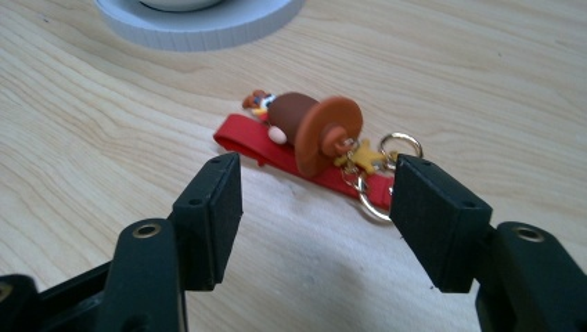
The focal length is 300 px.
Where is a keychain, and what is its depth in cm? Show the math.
Position in the image: (301, 139)
Edges: (304, 177), (339, 97)
Size in pixels = √((339 - 304)² + (177 - 97)²) = 87 px
True size ≈ 3.9 cm
Depth = focal length · true size / size in pixels = 300 · 3.9 / 87 = 13.4 cm
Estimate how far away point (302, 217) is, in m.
0.141
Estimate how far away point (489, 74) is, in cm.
20.1
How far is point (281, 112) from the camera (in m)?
0.145
